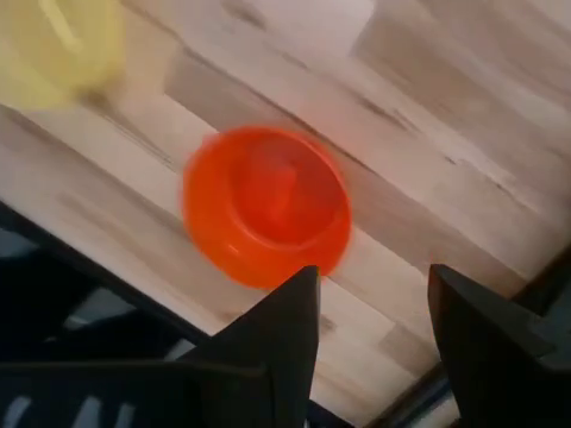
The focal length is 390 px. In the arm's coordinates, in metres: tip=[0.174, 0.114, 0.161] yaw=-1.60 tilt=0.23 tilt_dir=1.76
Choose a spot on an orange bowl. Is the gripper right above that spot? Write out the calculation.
Orange bowl: at (267, 205)
Where the gripper would land: (416, 141)
Error right in the image ≈ -0.113 m
Error up in the image ≈ -0.055 m
Image right, in the arm's axes = (cos(yaw), sin(yaw)) = (cos(-1.60), sin(-1.60)) = (-0.029, -1.000)
Image up, in the arm's axes = (-sin(yaw), cos(yaw)) = (1.000, -0.029)
Move = error right × image right + error up × image up = -0.113 × (-0.029, -1.000) + (-0.055) × (1.000, -0.029) = (-0.052, 0.115) m
Goal = tip + move = (0.174, 0.114) + (-0.052, 0.115) = (0.122, 0.229) m
Distance to move = √((-0.052)² + 0.115²) = 0.126 m
Lined up (within 0.02 m)? 0.126 ≥ 0.02, so no
